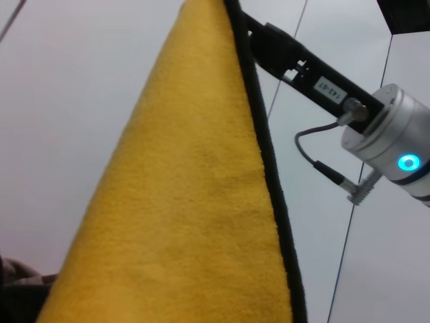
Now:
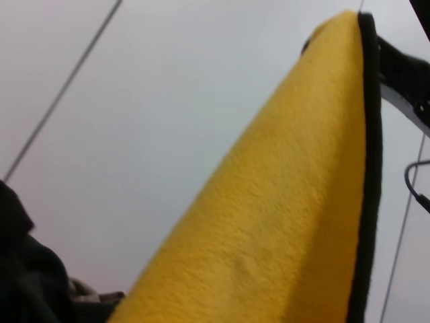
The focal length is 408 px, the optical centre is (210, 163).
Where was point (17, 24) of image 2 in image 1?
out of view
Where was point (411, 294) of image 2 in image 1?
[362, 262]
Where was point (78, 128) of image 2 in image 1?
[12, 95]
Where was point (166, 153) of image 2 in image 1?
[114, 124]
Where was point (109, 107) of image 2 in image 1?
[47, 72]
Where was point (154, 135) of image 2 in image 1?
[100, 105]
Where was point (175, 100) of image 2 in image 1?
[123, 67]
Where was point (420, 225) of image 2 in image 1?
[371, 196]
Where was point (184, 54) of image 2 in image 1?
[132, 17]
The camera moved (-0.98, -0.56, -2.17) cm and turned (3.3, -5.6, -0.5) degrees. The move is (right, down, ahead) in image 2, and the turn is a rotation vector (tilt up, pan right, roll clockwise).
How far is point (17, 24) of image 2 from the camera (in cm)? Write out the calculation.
Match in image 1: out of view, so can't triangulate
Estimated depth ≈ 41.4 cm
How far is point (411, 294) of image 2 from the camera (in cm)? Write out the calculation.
Match in image 1: (362, 262)
Lens distortion: small
Corrected for the turn = (362, 262) rotated by (-3.3, 5.6, 0.5) degrees = (411, 294)
Shift in x = 411 - 411 = 0 px, too small to triangulate
Estimated depth ≈ 86.4 cm
